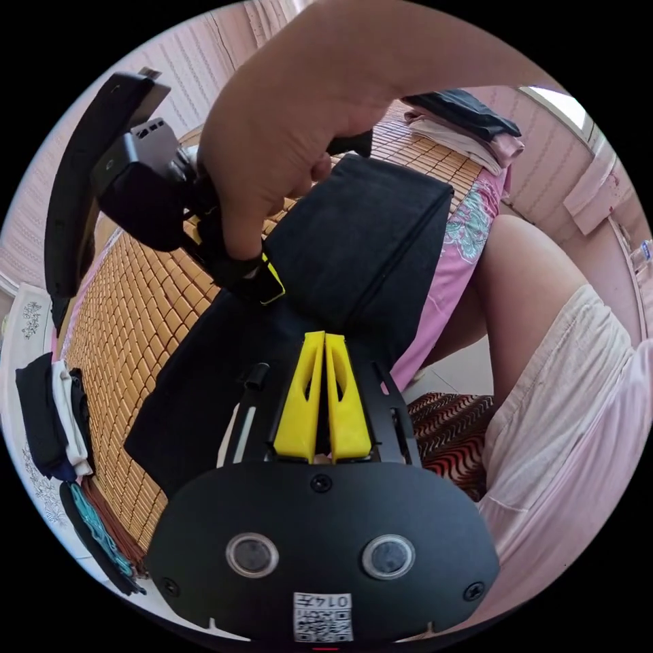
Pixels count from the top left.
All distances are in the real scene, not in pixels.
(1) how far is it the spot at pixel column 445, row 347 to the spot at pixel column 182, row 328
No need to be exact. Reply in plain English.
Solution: 22 in or so.
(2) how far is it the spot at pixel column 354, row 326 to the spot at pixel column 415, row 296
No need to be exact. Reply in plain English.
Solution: 3 in or so.
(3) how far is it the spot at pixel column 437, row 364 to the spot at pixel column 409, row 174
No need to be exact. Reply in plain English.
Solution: 26 in or so.
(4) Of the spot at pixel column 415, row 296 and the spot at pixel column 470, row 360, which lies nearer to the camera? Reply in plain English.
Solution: The spot at pixel column 415, row 296 is closer to the camera.
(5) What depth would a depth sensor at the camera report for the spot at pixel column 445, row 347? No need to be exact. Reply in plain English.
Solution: The depth is 17 in.
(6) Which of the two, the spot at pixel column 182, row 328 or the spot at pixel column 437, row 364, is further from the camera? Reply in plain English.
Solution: Farther: the spot at pixel column 437, row 364
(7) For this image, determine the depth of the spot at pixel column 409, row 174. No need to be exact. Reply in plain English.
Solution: 8 in or so.
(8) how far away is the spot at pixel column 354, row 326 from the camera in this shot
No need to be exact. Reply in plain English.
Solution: The depth is 7 in.
